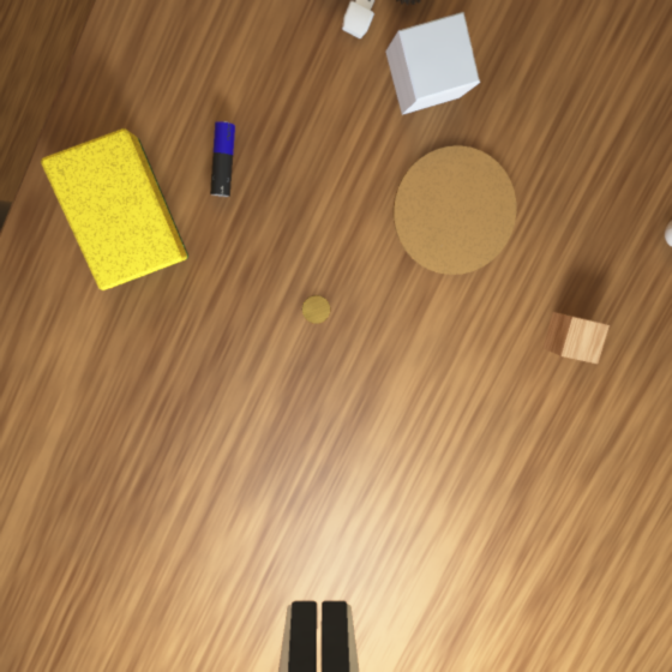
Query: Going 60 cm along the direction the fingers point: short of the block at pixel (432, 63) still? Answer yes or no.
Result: No.
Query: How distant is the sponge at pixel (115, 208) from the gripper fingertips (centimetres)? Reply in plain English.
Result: The distance separating the sponge at pixel (115, 208) from the fingertips is 32.7 cm.
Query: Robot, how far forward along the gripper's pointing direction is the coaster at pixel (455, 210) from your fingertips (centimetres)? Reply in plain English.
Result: Looking down the gripper's axis, the fingertips are behind the coaster at pixel (455, 210) by 34.8 cm.
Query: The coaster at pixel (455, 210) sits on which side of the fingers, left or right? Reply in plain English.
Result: Relative to the gripper, the coaster at pixel (455, 210) is on the right.
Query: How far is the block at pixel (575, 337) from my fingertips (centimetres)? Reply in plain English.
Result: The straight-line distance between the gripper tips and the block at pixel (575, 337) is 36.9 cm.
